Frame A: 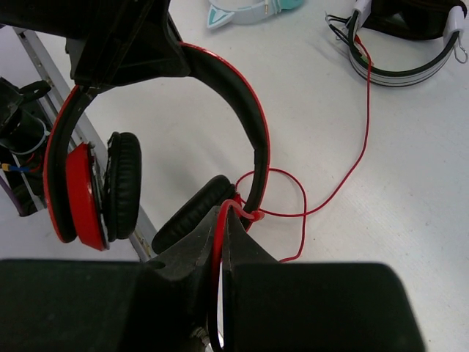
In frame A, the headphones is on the left.
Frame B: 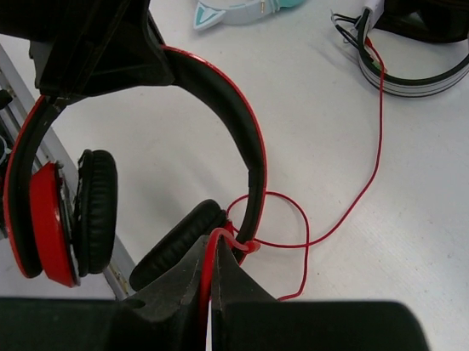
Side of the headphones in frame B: left.
